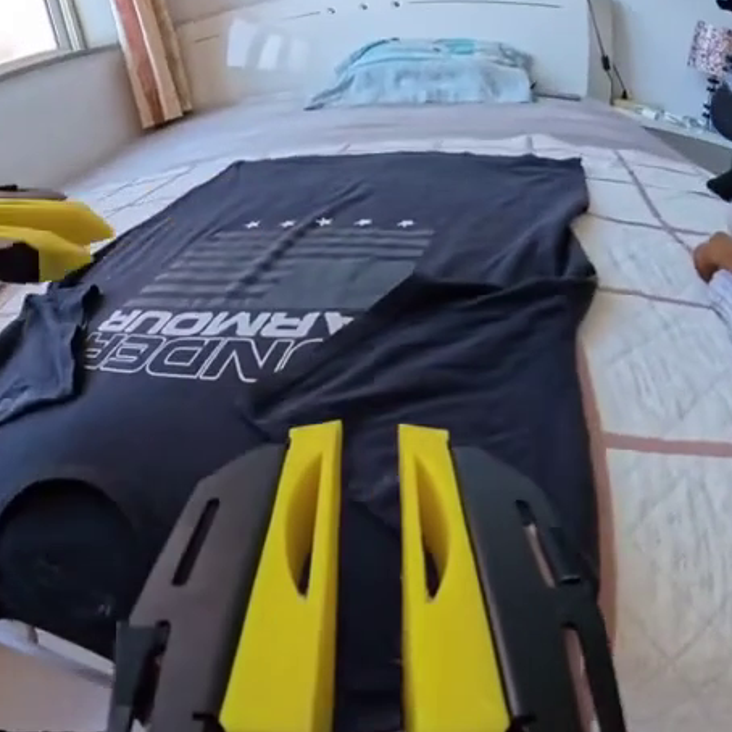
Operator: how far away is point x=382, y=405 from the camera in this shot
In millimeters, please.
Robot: approximately 281mm
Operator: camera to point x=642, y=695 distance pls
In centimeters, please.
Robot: approximately 14.6cm
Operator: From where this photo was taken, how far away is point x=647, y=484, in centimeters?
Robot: approximately 21.6cm
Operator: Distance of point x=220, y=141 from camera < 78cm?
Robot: no
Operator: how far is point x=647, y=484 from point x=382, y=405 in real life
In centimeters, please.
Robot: approximately 16.4cm
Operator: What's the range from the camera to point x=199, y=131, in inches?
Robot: approximately 61.5in
